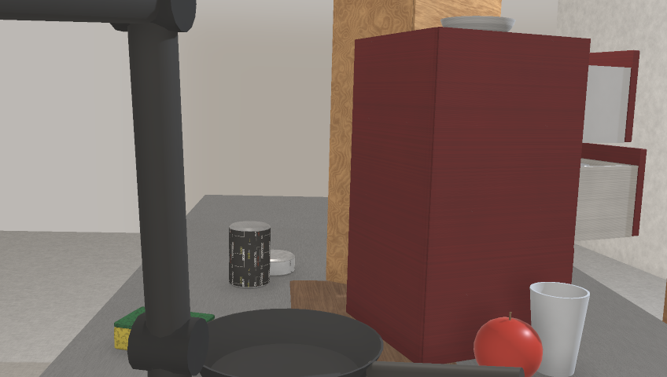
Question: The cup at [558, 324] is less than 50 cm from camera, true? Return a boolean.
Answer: False

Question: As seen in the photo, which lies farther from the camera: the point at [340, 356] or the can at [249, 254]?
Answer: The can at [249, 254].

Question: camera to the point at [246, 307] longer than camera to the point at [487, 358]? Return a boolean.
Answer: True

